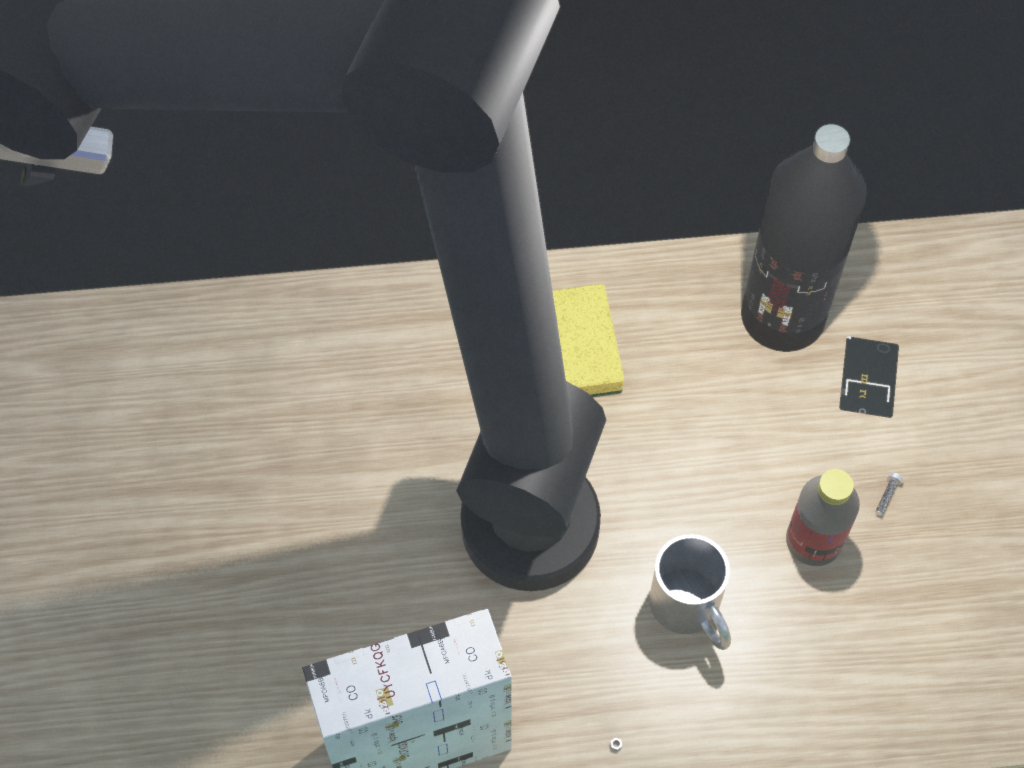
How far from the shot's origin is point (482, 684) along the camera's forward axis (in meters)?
1.40

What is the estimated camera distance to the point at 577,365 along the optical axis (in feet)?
5.72

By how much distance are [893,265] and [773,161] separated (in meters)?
0.97

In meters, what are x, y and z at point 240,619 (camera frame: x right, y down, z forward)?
(-0.257, 0.223, 1.650)

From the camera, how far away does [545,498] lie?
1481 mm

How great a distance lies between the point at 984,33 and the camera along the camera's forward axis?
113.98 inches

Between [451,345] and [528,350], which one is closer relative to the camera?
[528,350]

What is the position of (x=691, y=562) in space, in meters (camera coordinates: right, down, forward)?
(0.170, 0.170, 1.653)

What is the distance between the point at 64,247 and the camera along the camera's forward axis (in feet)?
8.86

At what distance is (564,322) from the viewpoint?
1.76m

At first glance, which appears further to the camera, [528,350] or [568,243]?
[568,243]

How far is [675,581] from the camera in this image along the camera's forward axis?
5.457ft

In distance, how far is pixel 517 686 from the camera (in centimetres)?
162.0

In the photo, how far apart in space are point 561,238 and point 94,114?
5.073ft

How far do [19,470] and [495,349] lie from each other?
637 mm

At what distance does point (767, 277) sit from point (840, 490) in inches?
9.25

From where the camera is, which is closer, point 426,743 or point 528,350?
point 528,350
